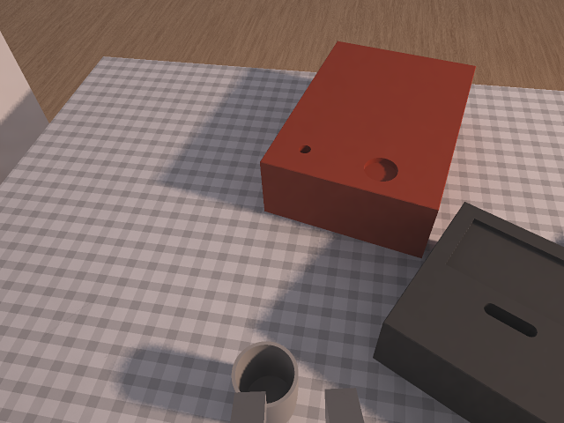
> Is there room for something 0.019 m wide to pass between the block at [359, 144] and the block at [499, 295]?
No.
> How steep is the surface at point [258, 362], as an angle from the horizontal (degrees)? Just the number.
88
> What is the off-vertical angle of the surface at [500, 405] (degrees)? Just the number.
0
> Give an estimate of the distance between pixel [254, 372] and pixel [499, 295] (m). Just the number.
0.148
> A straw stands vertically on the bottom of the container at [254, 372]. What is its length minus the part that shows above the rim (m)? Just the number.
0.041
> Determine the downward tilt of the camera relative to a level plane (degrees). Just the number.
50
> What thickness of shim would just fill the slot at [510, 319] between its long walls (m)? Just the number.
0.008
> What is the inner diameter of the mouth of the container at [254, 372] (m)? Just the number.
0.031
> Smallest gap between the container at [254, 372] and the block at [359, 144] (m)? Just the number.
0.118
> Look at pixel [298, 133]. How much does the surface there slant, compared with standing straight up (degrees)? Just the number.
90
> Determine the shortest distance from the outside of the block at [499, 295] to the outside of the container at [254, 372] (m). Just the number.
0.052
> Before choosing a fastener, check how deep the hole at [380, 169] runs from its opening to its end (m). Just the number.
0.005
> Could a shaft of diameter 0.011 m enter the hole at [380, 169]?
Yes.
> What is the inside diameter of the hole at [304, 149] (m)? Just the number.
0.009
